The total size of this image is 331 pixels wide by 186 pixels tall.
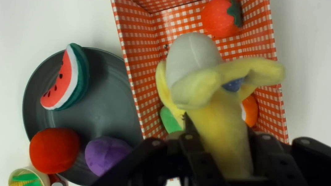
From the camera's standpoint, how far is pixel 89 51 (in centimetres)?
37.2

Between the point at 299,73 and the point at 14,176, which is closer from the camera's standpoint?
the point at 299,73

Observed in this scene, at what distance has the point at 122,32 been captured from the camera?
0.288 meters

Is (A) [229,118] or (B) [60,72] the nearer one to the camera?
(A) [229,118]

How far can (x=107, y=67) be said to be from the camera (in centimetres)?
39.3

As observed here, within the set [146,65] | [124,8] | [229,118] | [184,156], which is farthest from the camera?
[146,65]

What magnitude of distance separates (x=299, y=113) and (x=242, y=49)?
0.146 meters

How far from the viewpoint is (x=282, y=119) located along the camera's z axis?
10.60 inches

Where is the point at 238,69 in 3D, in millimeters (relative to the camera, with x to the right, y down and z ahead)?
(45, -14, 138)

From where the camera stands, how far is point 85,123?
16.86 inches

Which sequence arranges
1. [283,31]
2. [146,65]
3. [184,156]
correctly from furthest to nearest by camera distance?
[283,31] → [146,65] → [184,156]

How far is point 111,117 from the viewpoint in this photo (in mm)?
418

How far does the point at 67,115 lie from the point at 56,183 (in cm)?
12.0

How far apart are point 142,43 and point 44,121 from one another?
26.0 cm

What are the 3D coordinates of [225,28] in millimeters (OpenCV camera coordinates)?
(81, -87, 306)

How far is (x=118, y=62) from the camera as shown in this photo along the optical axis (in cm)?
37.2

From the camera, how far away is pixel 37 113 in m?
0.430

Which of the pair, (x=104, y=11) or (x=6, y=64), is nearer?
(x=104, y=11)

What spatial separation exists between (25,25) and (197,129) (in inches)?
16.68

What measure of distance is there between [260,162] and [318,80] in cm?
31.4

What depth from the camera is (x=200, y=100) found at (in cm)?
13.3

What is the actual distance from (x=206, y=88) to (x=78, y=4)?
13.85 inches

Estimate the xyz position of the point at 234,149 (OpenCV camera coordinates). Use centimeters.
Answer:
(3.8, 3.1, 12.2)
